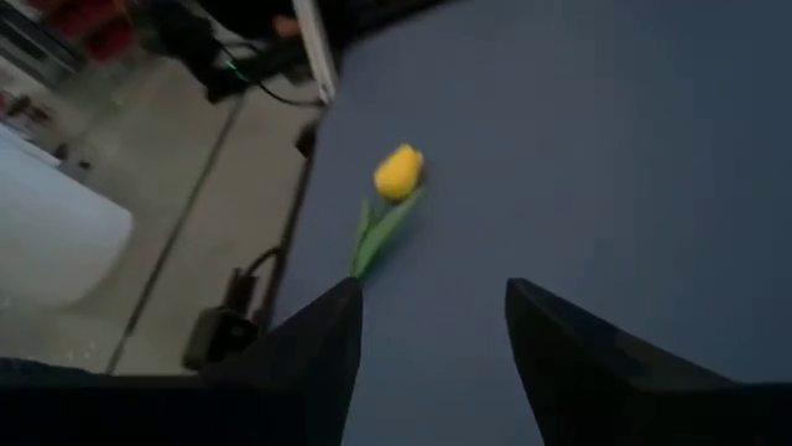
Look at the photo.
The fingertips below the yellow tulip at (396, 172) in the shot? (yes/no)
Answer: Yes.
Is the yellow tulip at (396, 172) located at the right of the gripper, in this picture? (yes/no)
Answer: No.
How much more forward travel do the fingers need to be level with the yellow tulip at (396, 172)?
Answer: Roughly 9.0 inches.
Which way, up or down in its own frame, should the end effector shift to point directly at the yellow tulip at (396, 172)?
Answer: Down.
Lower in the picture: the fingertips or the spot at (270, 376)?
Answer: The spot at (270, 376).
